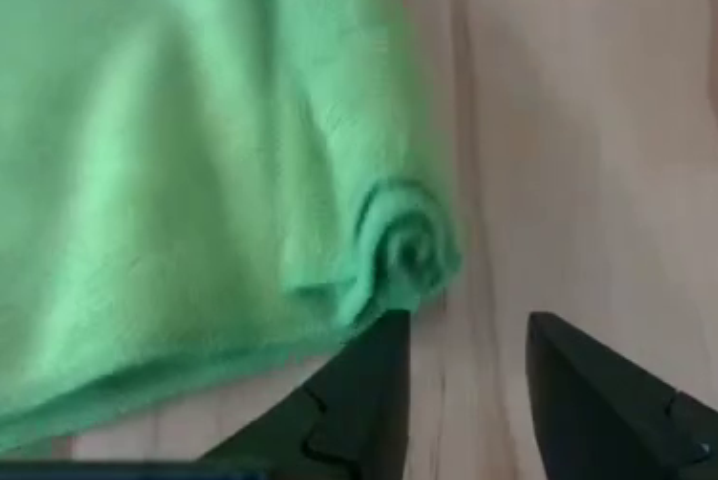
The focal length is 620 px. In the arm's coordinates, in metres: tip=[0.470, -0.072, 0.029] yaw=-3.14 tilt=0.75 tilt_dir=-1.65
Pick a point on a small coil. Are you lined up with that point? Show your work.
Small coil: at (409, 249)
Spot straight below the gripper: (463, 367)
Error right in the picture ≈ -0.012 m
Error up in the picture ≈ 0.023 m
Picture right, in the arm's axes = (cos(yaw), sin(yaw)) = (cos(-3.14), sin(-3.14)) = (-1.000, -0.002)
Picture up, in the arm's axes = (-sin(yaw), cos(yaw)) = (0.002, -1.000)
Move = error right × picture right + error up × picture up = -0.012 × (-1.000, -0.002) + 0.023 × (0.002, -1.000) = (0.012, -0.023) m
Goal = tip + move = (0.470, -0.072) + (0.012, -0.023) = (0.482, -0.095) m
Length of the move = √(0.012² + (-0.023)²) = 0.026 m
Lined up (within 0.02 m)? 0.026 ≥ 0.02, so no
